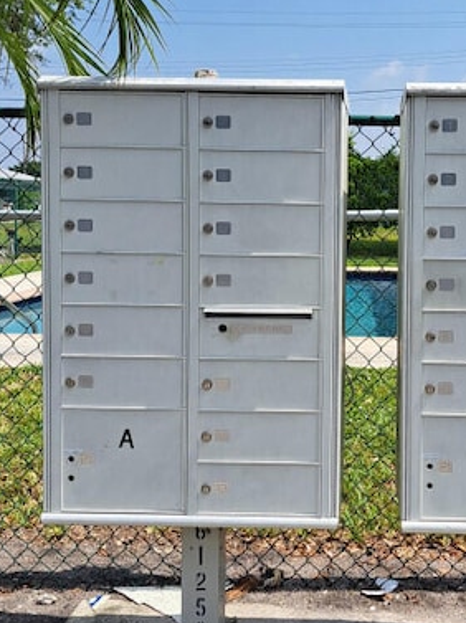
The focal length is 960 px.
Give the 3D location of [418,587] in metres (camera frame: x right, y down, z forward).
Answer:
(0.72, 1.06, 3.67)

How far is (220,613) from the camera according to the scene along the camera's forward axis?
315cm

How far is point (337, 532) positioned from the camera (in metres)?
4.13

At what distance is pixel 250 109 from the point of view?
2.75m

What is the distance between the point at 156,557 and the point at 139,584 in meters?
0.22

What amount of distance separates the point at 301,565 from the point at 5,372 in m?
4.44

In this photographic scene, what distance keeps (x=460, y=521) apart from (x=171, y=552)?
5.29 ft

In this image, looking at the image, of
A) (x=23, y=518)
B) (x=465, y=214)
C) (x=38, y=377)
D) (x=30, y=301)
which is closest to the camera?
(x=465, y=214)

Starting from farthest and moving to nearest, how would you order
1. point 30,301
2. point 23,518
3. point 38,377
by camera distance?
point 30,301 > point 38,377 > point 23,518

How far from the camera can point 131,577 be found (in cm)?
387

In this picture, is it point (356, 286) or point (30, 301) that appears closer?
point (356, 286)

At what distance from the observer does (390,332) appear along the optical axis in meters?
11.4

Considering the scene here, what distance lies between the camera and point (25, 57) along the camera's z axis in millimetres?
3553

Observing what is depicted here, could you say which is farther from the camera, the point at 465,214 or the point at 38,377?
the point at 38,377

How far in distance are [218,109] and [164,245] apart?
426 millimetres

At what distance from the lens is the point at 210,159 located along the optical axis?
2792 millimetres

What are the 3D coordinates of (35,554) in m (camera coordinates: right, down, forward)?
(-0.80, 0.99, 4.10)

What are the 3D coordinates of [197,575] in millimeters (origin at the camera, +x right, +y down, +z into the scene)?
(-106, 838, 3125)

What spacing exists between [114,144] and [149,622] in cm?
172

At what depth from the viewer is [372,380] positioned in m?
6.64

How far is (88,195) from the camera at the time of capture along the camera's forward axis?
286 cm

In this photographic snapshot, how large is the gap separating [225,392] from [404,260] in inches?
25.9

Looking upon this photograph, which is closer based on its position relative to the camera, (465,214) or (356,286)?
(465,214)
